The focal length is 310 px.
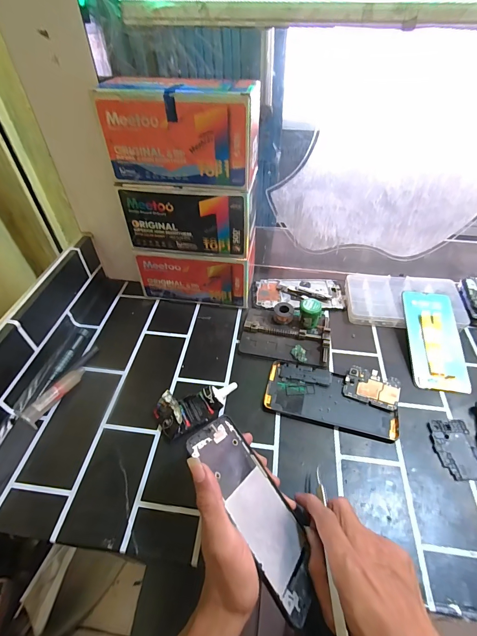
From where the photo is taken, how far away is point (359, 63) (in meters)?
0.854

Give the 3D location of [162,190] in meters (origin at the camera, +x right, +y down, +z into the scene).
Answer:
(-0.096, -0.159, 0.394)

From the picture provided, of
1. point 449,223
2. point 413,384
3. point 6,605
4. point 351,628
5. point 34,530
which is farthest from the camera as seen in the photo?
point 6,605

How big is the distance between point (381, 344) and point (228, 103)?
371 millimetres

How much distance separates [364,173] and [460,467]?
0.388 metres

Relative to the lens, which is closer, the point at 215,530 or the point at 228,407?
the point at 215,530

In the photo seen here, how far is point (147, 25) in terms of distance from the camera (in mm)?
356

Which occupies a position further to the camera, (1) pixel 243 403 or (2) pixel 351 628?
(1) pixel 243 403

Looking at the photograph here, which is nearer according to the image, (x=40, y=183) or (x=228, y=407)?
(x=228, y=407)

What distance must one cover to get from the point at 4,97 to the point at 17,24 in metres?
0.424

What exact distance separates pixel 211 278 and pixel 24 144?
1.959 feet

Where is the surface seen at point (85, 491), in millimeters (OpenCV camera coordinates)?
(-163, 185, 336)

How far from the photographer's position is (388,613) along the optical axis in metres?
0.228

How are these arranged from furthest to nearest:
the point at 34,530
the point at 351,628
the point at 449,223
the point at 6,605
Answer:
the point at 6,605, the point at 449,223, the point at 34,530, the point at 351,628

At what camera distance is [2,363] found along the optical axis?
0.368 meters

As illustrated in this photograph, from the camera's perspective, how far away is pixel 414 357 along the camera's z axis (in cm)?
43.9

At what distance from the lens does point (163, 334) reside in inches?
18.99

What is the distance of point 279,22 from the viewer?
33.4cm

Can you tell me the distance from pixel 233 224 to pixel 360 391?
272 mm

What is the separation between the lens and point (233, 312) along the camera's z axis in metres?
0.514

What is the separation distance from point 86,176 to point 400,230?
474mm

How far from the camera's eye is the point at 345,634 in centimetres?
23.0

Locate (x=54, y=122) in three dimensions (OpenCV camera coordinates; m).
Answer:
(-0.235, -0.251, 0.403)
